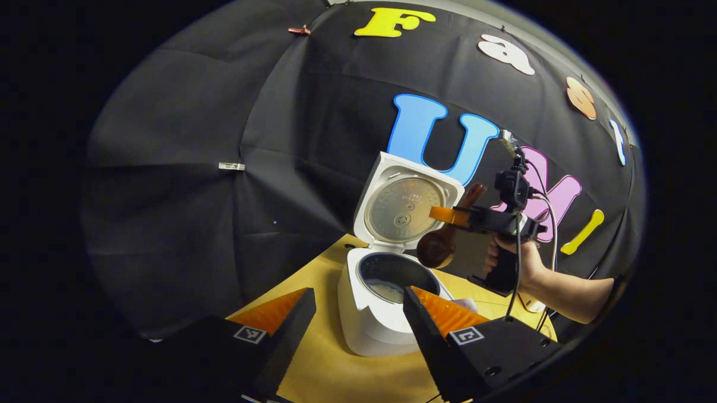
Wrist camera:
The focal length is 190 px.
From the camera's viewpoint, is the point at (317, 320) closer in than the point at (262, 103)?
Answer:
Yes.
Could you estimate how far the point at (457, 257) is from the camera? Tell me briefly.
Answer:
Close to 26.1 inches.
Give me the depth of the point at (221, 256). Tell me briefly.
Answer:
It's roughly 21.9 inches from the lens.
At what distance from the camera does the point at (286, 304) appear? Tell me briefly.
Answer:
4.2 inches from the camera.
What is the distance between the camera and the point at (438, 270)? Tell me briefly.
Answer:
The depth is 28.8 inches.
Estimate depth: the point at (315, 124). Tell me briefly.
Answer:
24.2 inches from the camera.
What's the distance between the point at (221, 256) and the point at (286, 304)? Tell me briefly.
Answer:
Around 26.3 inches, point to point.
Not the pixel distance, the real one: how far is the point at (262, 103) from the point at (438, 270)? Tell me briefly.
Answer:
Close to 40.2 inches.
